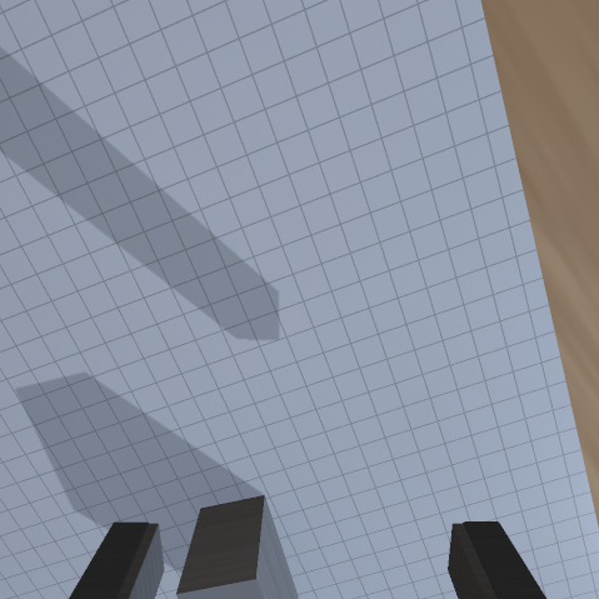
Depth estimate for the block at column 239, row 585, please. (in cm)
11.6

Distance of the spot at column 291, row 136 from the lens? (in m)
0.116

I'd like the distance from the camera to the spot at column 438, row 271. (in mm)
125

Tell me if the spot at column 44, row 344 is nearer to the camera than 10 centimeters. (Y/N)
N

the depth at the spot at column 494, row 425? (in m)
0.138

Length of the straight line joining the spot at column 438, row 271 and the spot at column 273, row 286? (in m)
0.044

